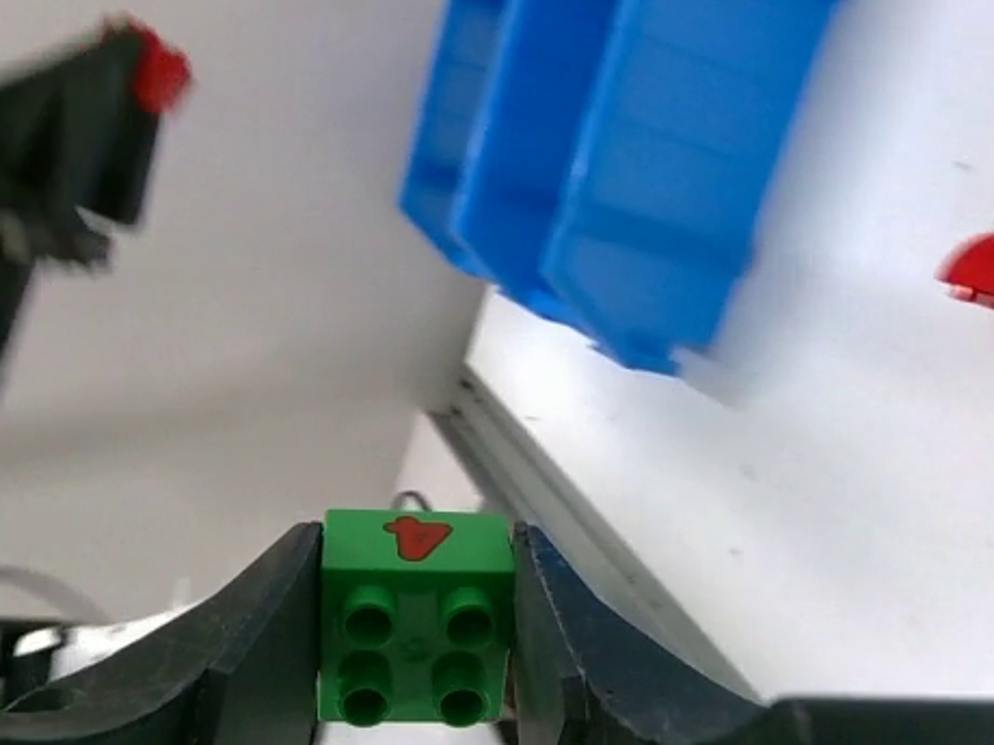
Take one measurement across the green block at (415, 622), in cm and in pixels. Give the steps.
True size ≈ 3.4 cm
Edge pixels: (413, 719), (419, 514)
Size in pixels = √((419 − 413)² + (719 − 514)²) = 205 px
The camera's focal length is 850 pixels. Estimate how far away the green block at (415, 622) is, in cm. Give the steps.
Distance = focal length × true size ÷ size in pixels = 850 × 3.4 ÷ 205 = 14.1 cm
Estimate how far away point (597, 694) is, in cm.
7.5
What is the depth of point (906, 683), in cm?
31.9
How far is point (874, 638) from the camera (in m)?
0.34
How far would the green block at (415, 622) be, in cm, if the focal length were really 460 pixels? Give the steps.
Distance = focal length × true size ÷ size in pixels = 460 × 3.4 ÷ 205 = 7.6 cm
